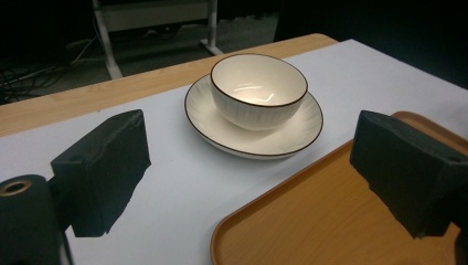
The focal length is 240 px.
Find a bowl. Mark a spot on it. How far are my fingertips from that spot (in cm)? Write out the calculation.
Where the fingertips would meet: at (244, 122), depth ~ 10.8 cm
Bowl: at (258, 85), depth ~ 34.6 cm
Forward = object depth - fingertip depth = 34.6 - 10.8 = 23.8 cm
Right of the fingertips ~ 3.1 cm
Down from the fingertips ~ -6.3 cm
Straight-line distance = sqrt(forward**2 + right**2 + down**2) = sqrt(23.8**2 + 3.1**2 + (-6.3)**2) = 24.8 cm
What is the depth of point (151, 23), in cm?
163.4
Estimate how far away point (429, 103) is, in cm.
42.7
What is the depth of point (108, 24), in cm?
147.2
